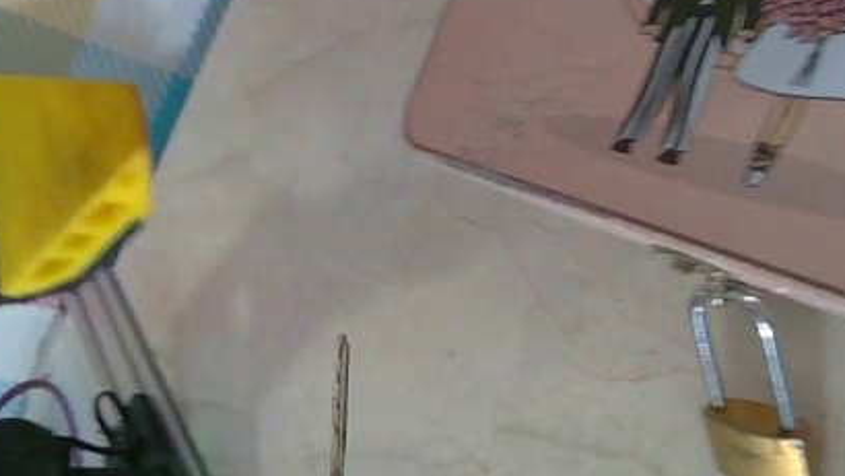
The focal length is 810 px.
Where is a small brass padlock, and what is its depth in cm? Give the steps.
Pixel: (759, 439)
Opposite edges: (706, 406), (788, 388)
Apparent size = √((788 - 706)² + (406 - 388)²) = 84 px
Physical size ≈ 2.5 cm
Depth = focal length · physical size / apparent size = 810 · 2.5 / 84 = 24.1 cm
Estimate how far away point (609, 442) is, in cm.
29.5
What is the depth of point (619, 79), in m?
0.223
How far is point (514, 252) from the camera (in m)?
0.351
